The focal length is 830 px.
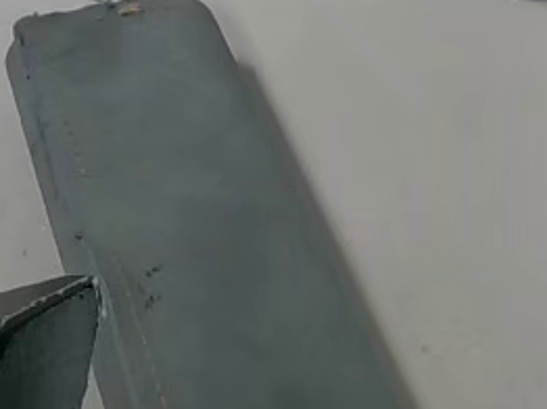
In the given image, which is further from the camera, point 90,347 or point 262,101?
point 262,101

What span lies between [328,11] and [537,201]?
0.299 ft

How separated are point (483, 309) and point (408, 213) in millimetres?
34

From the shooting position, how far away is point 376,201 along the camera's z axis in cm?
23.1

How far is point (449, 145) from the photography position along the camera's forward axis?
0.245 m

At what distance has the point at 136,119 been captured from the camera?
0.206 metres

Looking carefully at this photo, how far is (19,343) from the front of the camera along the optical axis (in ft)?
0.258

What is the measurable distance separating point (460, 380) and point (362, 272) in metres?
0.038

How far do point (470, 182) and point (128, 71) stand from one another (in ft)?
0.333

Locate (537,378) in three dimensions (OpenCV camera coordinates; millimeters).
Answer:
(67, 44, 206)

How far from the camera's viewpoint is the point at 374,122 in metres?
0.246

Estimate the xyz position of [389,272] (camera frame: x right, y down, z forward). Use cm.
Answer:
(3.1, 1.8, 22.0)

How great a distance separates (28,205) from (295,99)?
0.275 ft

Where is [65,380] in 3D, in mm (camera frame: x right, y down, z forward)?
(-24, 20, 94)

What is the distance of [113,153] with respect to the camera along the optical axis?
0.659 feet

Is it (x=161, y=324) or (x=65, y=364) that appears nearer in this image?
(x=65, y=364)

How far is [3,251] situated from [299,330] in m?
0.082

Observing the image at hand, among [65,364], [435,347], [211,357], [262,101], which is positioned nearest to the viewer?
[65,364]

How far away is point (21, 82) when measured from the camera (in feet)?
0.708

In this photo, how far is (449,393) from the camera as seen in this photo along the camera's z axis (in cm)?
20.2

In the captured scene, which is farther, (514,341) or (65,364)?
(514,341)

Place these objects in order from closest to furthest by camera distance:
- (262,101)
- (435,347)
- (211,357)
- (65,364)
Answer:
(65,364)
(211,357)
(435,347)
(262,101)

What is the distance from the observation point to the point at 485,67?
0.865 feet
